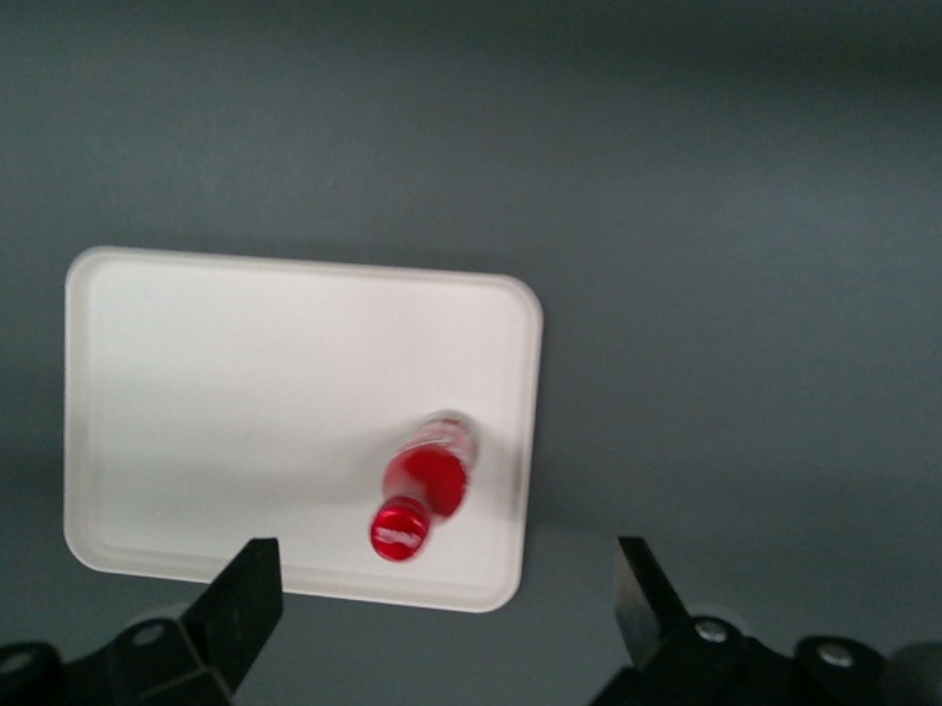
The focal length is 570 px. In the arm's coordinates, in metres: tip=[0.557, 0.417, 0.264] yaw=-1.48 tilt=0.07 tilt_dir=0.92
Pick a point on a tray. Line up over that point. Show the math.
Tray: at (221, 399)
Going straight down, the gripper lands at: (485, 395)
Offset right in the picture ≈ -0.203 m
Offset up in the picture ≈ -0.001 m
Picture right, in the arm's axes = (cos(yaw), sin(yaw)) = (cos(-1.48), sin(-1.48)) = (0.091, -0.996)
Picture up, in the arm's axes = (-sin(yaw), cos(yaw)) = (0.996, 0.091)
Move = offset right × picture right + offset up × picture up = -0.203 × (0.091, -0.996) + (-0.001) × (0.996, 0.091) = (-0.019, 0.202) m
Goal = tip + move = (0.557, 0.417) + (-0.019, 0.202) = (0.538, 0.619) m
Length of the move = √((-0.019)² + 0.202²) = 0.203 m
Already lined up (within 0.02 m)? 0.203 ≥ 0.02, so no
